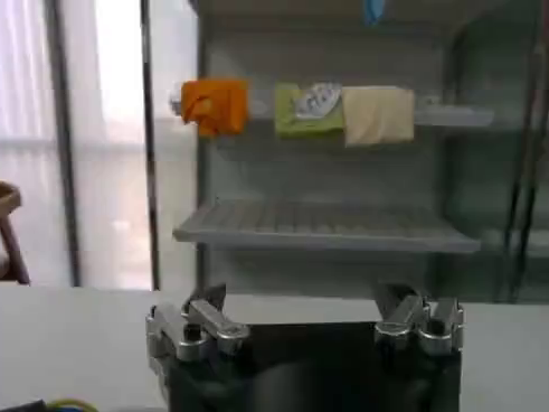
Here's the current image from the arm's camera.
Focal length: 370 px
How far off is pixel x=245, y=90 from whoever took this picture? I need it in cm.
Somewhere near 102.9 cm.
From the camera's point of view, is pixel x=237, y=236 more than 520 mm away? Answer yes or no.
Yes
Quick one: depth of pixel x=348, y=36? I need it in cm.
134.1 cm from the camera.
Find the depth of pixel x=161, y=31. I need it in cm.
159.7 cm or so.
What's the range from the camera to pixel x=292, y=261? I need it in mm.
About 1469 mm from the camera.
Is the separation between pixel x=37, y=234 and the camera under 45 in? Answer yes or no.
No
